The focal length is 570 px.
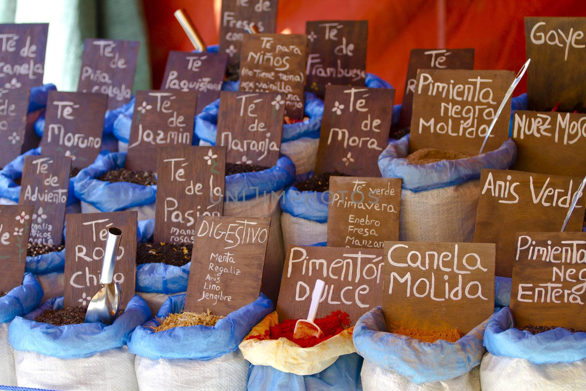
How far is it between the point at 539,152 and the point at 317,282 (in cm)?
88

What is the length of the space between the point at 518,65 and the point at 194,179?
5.39 feet

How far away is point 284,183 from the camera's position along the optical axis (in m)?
2.01

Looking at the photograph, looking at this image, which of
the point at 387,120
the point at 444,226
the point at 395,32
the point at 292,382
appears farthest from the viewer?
the point at 395,32

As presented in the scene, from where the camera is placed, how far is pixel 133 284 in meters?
1.73

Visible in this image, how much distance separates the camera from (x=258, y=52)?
2.40m

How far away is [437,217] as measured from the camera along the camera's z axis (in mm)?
1750

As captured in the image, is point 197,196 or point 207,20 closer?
point 197,196

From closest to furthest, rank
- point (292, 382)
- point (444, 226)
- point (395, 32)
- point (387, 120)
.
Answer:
point (292, 382), point (444, 226), point (387, 120), point (395, 32)

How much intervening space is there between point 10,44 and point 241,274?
1820mm

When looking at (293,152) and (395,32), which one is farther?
(395,32)

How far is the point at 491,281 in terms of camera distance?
4.68 ft

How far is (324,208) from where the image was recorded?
1.89 m

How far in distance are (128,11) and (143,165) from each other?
4.36 ft

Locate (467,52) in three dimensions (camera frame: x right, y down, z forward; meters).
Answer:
(0.68, -0.55, 2.21)

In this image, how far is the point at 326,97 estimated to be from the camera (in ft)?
7.17

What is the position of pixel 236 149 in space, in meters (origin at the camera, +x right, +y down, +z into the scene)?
(-0.21, -0.17, 2.16)

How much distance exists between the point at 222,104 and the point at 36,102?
1.00 metres

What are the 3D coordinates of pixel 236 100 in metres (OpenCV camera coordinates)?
(-0.22, -0.36, 2.18)

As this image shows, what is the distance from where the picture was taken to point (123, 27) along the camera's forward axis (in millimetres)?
3189

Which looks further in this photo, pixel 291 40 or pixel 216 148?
pixel 291 40

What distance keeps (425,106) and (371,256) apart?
0.65m

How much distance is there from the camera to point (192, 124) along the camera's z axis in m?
2.21
